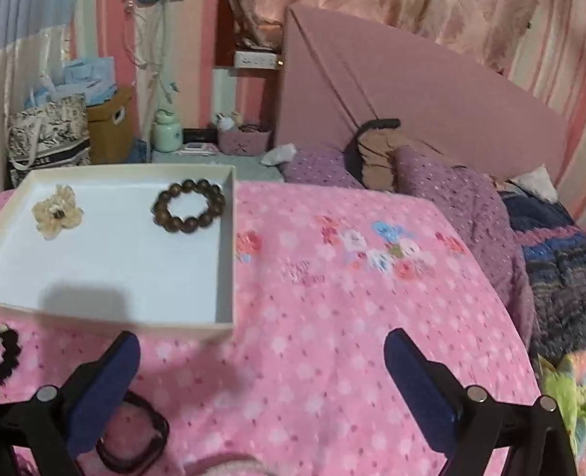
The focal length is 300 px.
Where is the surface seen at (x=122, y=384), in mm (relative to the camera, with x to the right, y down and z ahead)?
(-56, 50, 79)

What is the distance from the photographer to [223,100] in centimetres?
101.6

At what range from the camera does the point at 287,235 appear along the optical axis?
0.35 metres

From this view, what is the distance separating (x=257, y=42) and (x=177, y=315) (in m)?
0.99

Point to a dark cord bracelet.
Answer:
(133,438)

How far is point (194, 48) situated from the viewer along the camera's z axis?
848 mm

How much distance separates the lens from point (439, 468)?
0.18 m

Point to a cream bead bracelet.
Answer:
[57,217]

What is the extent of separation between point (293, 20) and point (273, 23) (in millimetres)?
124

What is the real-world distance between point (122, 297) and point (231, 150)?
86.7 cm

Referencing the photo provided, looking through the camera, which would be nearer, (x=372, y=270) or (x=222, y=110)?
(x=372, y=270)

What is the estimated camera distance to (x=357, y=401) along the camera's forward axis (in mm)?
226

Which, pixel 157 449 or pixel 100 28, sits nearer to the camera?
pixel 157 449

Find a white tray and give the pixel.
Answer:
[95, 311]

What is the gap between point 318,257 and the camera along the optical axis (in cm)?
33.0

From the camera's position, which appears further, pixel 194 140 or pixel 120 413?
pixel 194 140

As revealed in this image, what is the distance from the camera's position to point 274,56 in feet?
2.94

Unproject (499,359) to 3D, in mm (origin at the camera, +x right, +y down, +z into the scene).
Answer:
(253, 142, 274)

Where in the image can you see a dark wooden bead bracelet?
[189, 205]

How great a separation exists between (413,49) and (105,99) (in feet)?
3.62

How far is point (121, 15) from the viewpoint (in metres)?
0.68
